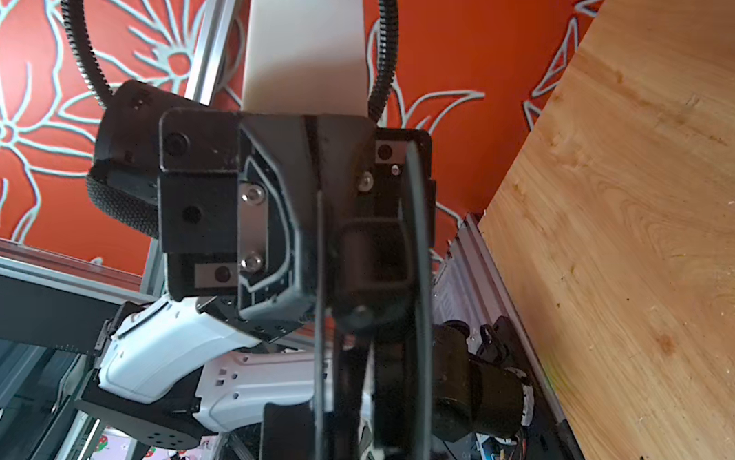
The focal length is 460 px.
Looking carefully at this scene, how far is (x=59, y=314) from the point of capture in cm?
86.7

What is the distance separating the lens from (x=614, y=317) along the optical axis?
0.390 metres

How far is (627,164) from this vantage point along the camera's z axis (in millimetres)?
424

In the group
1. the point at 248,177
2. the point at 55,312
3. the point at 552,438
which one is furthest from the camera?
the point at 55,312

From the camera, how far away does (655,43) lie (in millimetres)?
433

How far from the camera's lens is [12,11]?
58.1 centimetres

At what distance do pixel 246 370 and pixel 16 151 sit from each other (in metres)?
0.484

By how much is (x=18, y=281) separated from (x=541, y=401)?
2.749 ft

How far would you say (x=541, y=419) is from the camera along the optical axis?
1.423ft

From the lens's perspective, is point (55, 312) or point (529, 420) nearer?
point (529, 420)

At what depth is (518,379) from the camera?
1.533 ft

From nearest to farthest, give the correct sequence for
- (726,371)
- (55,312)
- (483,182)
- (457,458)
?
1. (726,371)
2. (457,458)
3. (483,182)
4. (55,312)

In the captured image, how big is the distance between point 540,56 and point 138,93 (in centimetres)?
54.7

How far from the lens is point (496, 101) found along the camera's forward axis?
64.7 cm

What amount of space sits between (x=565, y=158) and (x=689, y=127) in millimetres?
162

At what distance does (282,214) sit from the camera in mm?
135

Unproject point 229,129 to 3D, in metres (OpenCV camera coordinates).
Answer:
(-0.049, -0.034, 0.172)

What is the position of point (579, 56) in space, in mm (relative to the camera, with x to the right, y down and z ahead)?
(270, -205, 554)

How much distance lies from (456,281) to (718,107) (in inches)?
16.36

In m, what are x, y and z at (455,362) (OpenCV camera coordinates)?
(0.085, 0.116, 0.433)

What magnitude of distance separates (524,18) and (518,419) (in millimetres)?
466

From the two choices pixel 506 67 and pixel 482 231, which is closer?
pixel 506 67

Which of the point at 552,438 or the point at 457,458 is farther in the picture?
the point at 457,458
